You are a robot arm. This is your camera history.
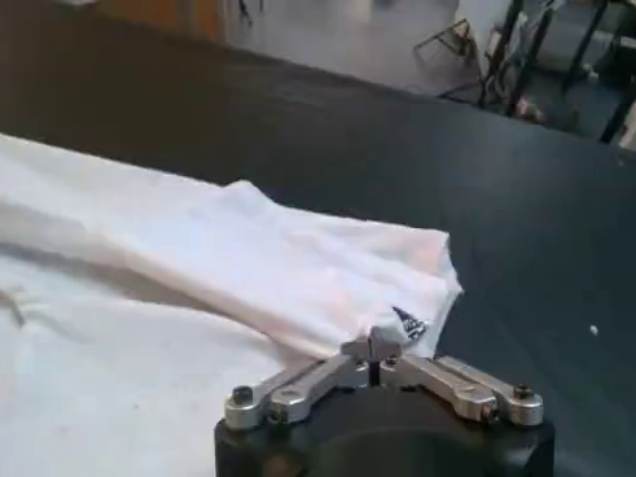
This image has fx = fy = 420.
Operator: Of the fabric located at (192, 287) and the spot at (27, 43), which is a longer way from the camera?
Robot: the spot at (27, 43)
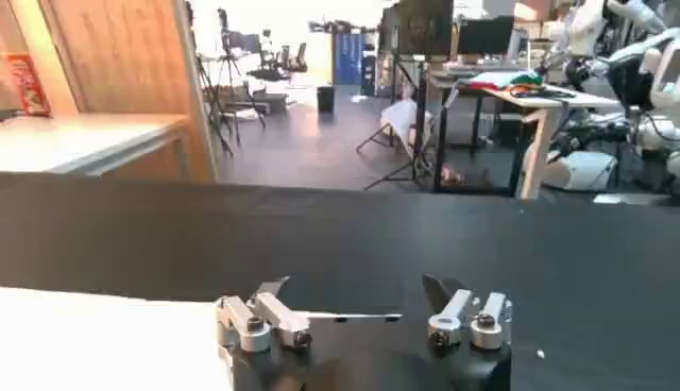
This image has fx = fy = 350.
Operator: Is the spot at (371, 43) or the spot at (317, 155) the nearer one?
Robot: the spot at (317, 155)
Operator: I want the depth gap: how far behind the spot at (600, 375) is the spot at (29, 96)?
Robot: ~96.0 centimetres
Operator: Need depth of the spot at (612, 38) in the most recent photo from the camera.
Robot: ~238.7 centimetres
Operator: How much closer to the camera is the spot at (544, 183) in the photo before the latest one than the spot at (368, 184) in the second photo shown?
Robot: 229.9 centimetres
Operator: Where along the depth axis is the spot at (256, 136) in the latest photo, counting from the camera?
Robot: ~411.5 centimetres
